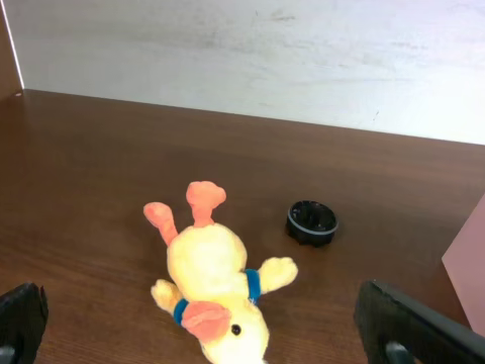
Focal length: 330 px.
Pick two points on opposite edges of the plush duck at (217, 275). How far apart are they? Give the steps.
Actual size ≈ 14.6 cm
Opposite edges: (146, 204), (267, 326)
Apparent size = √((267 - 146)² + (326 - 204)²) = 172 px
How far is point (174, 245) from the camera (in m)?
0.263
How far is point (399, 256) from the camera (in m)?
0.338
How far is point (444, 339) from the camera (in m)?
0.063
